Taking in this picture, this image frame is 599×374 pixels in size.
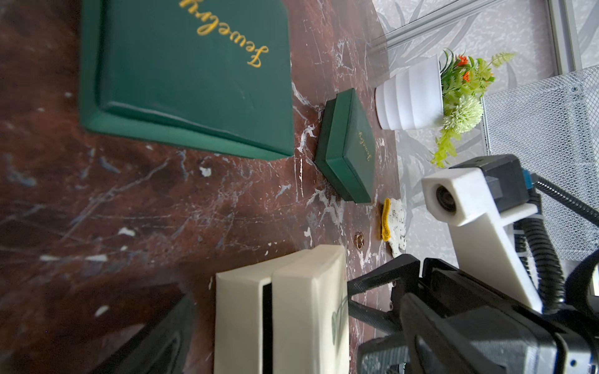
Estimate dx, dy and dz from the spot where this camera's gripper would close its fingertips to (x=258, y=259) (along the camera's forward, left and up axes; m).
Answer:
(0.043, 0.026, 0.005)

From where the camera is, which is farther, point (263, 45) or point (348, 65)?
point (348, 65)

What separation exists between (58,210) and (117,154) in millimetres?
24

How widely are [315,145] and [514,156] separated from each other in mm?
145

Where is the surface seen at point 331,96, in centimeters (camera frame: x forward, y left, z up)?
(26.0, -4.2, 10.4)

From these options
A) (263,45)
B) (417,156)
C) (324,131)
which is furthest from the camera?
(417,156)

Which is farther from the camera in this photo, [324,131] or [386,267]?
[324,131]

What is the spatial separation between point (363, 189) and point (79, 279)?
21.1cm

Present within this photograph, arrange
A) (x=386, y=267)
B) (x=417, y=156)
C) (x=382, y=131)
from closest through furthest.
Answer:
(x=386, y=267) → (x=382, y=131) → (x=417, y=156)

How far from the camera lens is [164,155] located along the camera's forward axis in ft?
0.314

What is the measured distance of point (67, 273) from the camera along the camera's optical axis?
2.68 inches

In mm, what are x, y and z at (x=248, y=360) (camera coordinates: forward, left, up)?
(96, 23, -75)

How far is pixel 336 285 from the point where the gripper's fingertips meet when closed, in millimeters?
37

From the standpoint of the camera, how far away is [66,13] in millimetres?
73

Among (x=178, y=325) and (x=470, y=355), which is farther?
(x=178, y=325)

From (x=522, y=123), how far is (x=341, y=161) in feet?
2.041

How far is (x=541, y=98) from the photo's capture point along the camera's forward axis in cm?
50.6

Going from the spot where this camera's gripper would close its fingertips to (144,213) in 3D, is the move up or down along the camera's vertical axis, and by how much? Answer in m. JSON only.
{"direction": "up", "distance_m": 0.040}

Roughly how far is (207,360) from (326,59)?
28.6cm

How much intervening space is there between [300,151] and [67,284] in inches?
6.15

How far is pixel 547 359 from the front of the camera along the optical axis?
0.096 m

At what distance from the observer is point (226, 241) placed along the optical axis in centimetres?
11.8

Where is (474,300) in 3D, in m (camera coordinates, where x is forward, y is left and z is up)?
(0.130, -0.109, -0.066)

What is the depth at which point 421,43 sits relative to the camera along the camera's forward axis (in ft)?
2.113

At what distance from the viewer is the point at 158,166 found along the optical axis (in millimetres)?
93

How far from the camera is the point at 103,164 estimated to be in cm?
7.8

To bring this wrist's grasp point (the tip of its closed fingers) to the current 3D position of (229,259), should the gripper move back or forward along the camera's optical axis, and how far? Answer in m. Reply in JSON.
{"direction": "forward", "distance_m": 0.024}
